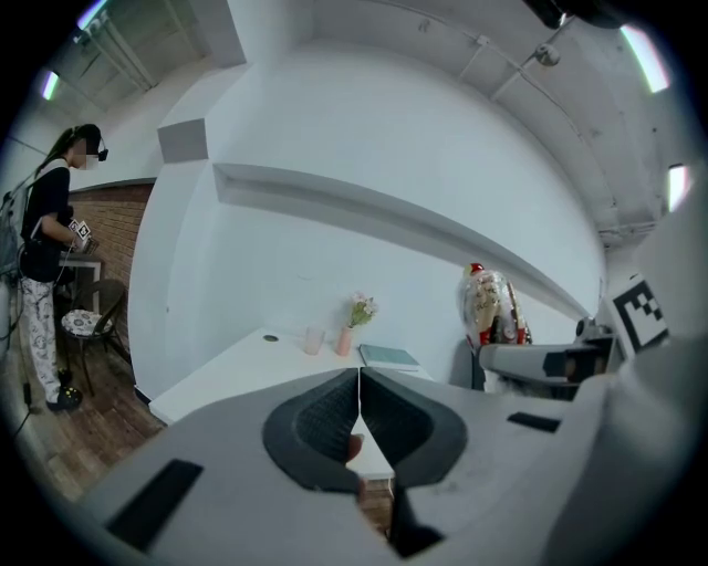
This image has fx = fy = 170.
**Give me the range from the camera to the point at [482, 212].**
approx. 28.2 inches

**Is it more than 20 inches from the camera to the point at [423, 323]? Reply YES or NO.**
YES

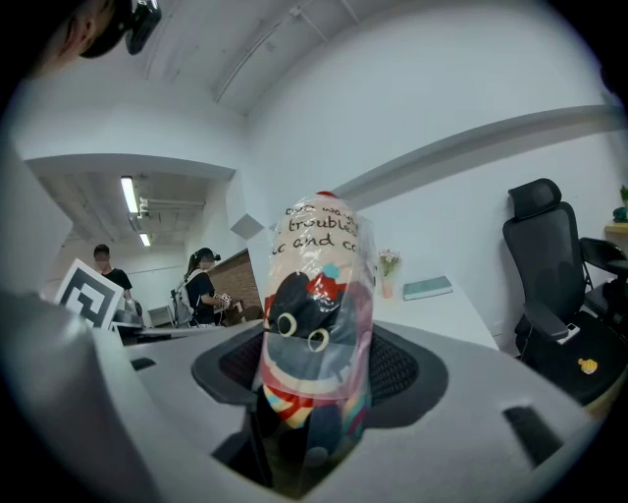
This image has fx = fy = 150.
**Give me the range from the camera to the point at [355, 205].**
approx. 38.2 inches

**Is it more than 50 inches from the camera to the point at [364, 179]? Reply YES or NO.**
NO

